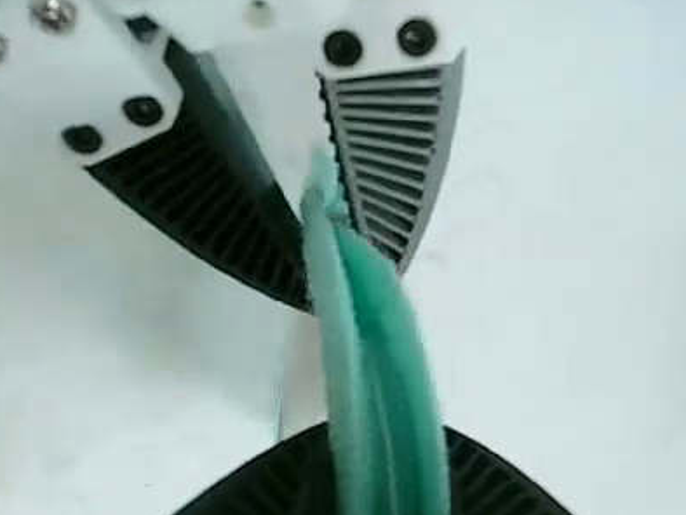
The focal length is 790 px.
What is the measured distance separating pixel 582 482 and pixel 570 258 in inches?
5.23

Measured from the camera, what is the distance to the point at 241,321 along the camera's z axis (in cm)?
33.3

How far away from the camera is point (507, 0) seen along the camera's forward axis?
434 mm

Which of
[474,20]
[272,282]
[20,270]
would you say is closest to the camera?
[272,282]

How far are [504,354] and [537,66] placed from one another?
162 mm

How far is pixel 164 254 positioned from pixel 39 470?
0.298 feet

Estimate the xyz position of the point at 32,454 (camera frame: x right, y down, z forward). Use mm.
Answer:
(-110, 70, 285)

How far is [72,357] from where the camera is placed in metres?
0.29

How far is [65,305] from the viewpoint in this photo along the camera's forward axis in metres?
0.29

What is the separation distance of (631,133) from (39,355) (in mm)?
370

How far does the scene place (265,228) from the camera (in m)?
0.16

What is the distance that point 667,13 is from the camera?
1.676 ft

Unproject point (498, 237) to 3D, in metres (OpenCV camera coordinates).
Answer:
(0.084, -0.011, 0.423)

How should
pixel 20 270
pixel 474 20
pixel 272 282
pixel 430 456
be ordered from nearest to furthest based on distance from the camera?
pixel 430 456, pixel 272 282, pixel 20 270, pixel 474 20

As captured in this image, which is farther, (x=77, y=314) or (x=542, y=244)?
(x=542, y=244)

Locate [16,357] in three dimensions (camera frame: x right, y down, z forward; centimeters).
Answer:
(-11.4, 3.5, 28.3)

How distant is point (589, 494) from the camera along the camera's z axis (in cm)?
45.6

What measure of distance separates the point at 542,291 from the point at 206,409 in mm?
209

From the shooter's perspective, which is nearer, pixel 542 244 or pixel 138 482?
pixel 138 482

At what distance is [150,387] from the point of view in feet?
1.02

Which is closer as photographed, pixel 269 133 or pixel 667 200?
pixel 269 133

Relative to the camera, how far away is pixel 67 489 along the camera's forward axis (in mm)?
292
